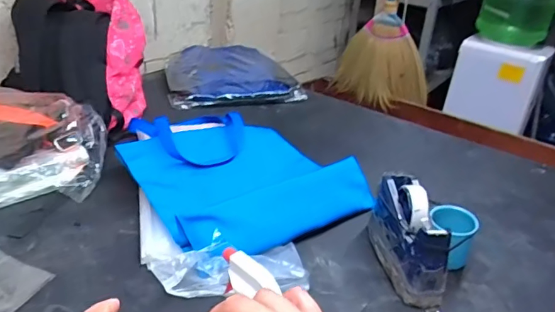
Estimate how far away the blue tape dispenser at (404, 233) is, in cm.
74.5
